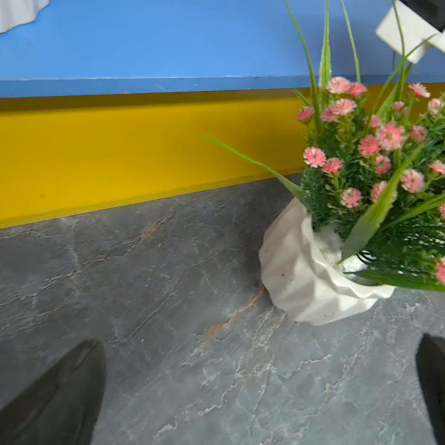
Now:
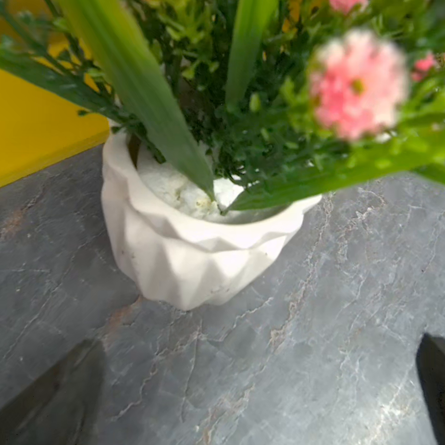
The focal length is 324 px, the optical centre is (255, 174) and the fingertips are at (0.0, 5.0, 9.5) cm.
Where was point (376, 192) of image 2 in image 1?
[424, 292]
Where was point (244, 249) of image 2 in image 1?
[359, 298]
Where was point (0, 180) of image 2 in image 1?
[147, 197]
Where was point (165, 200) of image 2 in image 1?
[317, 253]
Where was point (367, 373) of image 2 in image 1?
out of view
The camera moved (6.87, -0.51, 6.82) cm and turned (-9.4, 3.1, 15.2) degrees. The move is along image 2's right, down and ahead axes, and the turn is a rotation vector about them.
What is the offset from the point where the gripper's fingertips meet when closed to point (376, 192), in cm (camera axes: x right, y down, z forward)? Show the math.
In image 1: (424, 292)
Lens distortion: small
With the camera's turn undone = (424, 292) rotated by (9.4, -3.1, -15.2) degrees = (414, 190)
Disparity in x = 414 - 376 = 38 px
Pixels from centre = 414 - 255 = 159 px
Depth = (focal length * move right - pixels from centre * move ahead) / disparity = (324 * 6.87 - 159 * 6.82) / 38 = (2225.88 - 1084.38) / 38 = 1141.5 / 38 = 30.0 cm
Right of the camera = (x - centre x) * depth / focal length = (376 - 255) * 30.0 / 324 = 11.2 cm
Down from the camera = (y - centre y) * depth / focal length = (192 - 174) * 30.0 / 324 = 1.7 cm
From the fingertips = (right, down, depth) - fingertips = (11.2, 1.7, 30.0) - (0.0, 5.0, 9.5) = (11.2, -3.3, 20.5) cm
Would the fingertips close on that exact spot? no
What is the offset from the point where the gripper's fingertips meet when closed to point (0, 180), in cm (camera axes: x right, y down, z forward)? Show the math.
In image 1: (147, 197)
Lens distortion: small
With the camera's turn undone = (147, 197) rotated by (9.4, -3.1, -15.2) degrees = (131, 175)
Disparity in x = 131 - 0 = 131 px
Pixels from centre = 131 - 255 = -124 px
Depth = (focal length * move right - pixels from centre * move ahead) / disparity = (324 * 6.87 - (-124) * 6.82) / 131 = (2225.88 - (-845.68)) / 131 = 3071.56 / 131 = 23.4 cm
Right of the camera = (x - centre x) * depth / focal length = (0 - 255) * 23.4 / 324 = -18.4 cm
Down from the camera = (y - centre y) * depth / focal length = (180 - 174) * 23.4 / 324 = 0.4 cm
From the fingertips = (right, down, depth) - fingertips = (-18.4, 0.4, 23.4) - (0.0, 5.0, 9.5) = (-18.4, -4.6, 13.9) cm
Would the fingertips close on that exact spot? no
